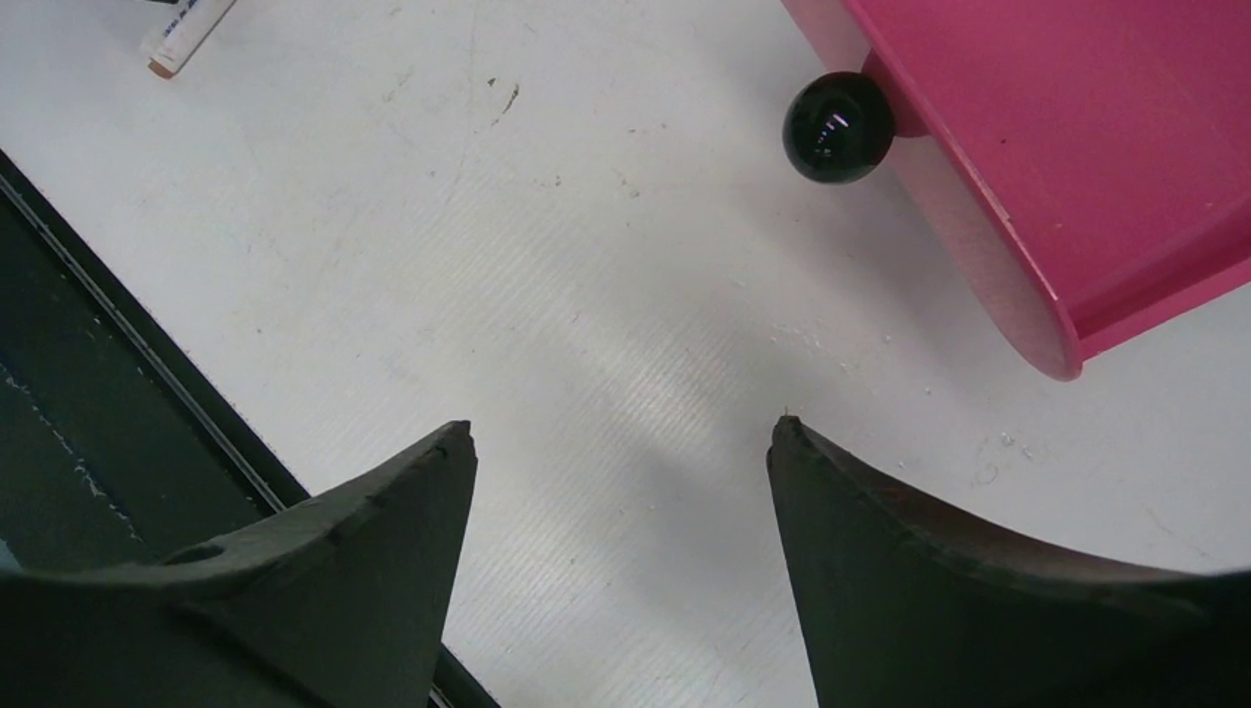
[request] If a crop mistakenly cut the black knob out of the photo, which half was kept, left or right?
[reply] left
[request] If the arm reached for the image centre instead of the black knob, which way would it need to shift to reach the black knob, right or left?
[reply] right
